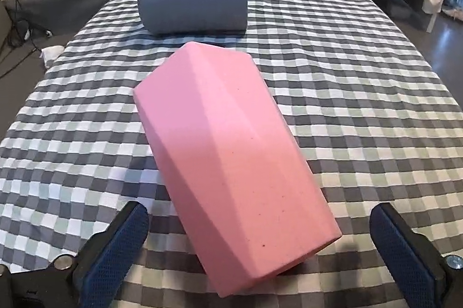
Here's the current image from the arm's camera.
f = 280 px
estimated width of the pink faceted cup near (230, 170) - 5.2 cm
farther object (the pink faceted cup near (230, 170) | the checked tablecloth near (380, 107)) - the checked tablecloth
